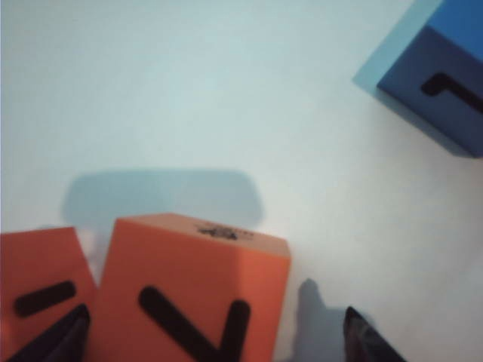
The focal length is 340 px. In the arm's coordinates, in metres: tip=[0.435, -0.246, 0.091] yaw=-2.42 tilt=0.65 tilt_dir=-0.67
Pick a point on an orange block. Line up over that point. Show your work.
Orange block: pixel (188, 294)
Going straight down, the gripper lands at: (214, 318)
Gap right in the image ≈ -0.008 m
Gap up in the image ≈ 0.007 m
Image right, in the arm's axes = (cos(yaw), sin(yaw)) = (cos(-2.42), sin(-2.42)) = (-0.751, -0.661)
Image up, in the arm's axes = (-sin(yaw), cos(yaw)) = (0.661, -0.751)
Move = gap right · image right + gap up · image up = -0.008 · (-0.751, -0.661) + 0.007 · (0.661, -0.751) = (0.011, 0.000) m
New position = tip + move = (0.435, -0.246) + (0.011, 0.000) = (0.446, -0.246) m
Length of the move = √(0.011² + 0.000²) = 0.011 m
Lined up to begin with (within 0.02 m)? 0.011 < 0.02, so yes
